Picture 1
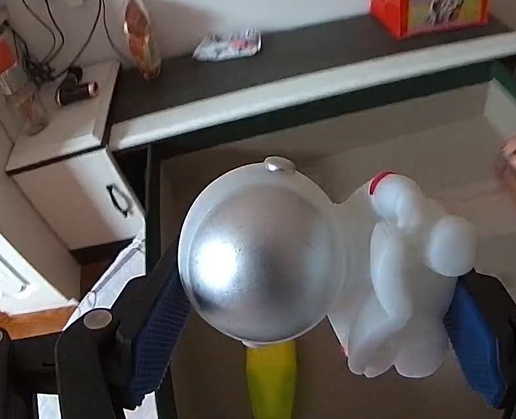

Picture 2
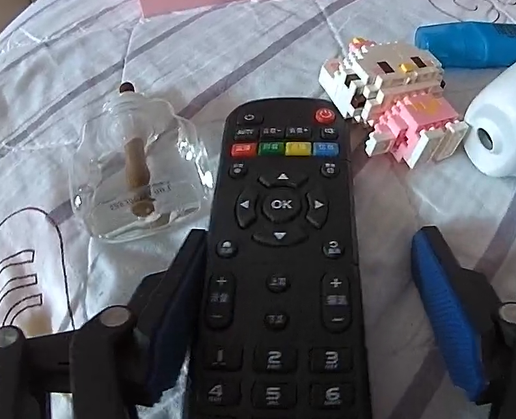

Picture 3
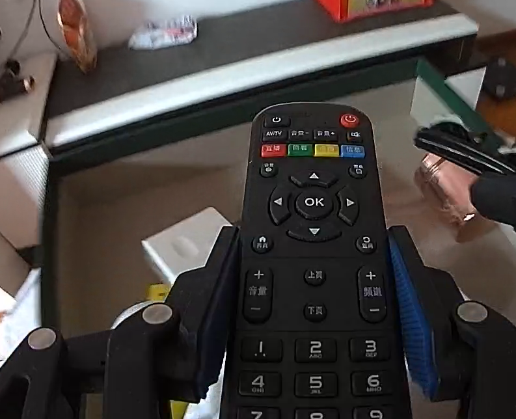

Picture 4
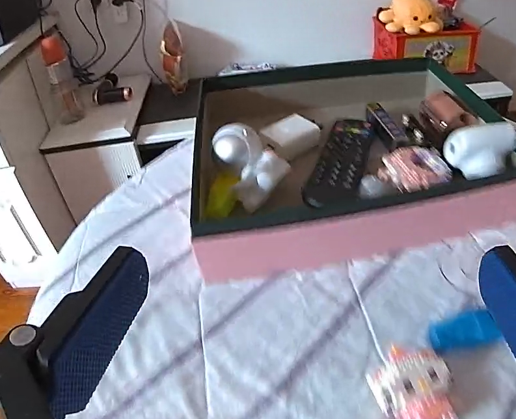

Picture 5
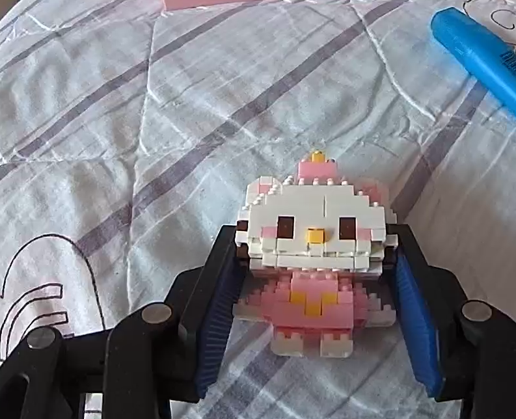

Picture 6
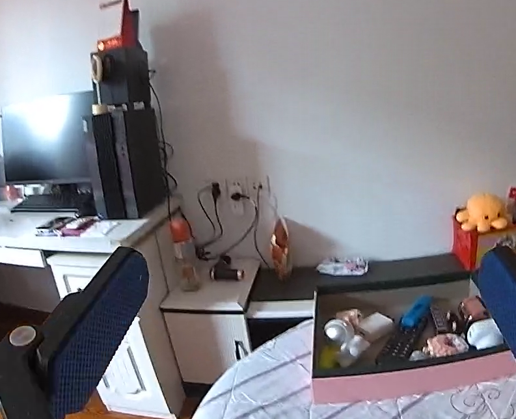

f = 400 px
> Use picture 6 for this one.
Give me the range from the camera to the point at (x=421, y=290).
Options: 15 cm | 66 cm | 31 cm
66 cm
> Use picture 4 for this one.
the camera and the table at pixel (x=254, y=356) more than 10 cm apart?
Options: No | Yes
Yes
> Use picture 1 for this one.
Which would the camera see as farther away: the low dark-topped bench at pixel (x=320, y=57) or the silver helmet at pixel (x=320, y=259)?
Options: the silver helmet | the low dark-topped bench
the low dark-topped bench
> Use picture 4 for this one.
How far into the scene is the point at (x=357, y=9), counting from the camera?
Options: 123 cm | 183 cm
123 cm
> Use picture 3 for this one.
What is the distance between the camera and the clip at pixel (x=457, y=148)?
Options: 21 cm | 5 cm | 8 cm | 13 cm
13 cm
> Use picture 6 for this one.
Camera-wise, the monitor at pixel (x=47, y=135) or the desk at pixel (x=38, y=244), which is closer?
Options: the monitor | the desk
the desk
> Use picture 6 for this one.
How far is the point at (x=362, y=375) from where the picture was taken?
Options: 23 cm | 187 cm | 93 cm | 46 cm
46 cm
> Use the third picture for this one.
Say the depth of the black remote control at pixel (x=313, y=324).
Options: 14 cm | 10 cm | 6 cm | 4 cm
10 cm
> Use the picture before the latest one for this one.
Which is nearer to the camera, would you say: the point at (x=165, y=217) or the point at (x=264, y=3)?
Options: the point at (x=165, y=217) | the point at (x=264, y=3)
the point at (x=165, y=217)
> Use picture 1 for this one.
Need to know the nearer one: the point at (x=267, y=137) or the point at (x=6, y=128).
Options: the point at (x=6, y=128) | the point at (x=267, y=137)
the point at (x=267, y=137)
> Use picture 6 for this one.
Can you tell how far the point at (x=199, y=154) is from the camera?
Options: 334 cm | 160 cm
160 cm
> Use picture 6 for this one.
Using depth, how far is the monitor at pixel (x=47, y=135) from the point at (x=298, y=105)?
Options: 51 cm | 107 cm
107 cm
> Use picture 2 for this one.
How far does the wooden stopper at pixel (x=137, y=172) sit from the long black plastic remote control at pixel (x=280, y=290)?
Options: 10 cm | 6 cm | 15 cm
6 cm
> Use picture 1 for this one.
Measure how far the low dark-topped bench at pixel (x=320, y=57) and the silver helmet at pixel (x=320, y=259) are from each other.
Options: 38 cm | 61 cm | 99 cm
99 cm
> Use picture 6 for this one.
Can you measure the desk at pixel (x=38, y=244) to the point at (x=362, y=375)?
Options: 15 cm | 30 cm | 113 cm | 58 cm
113 cm
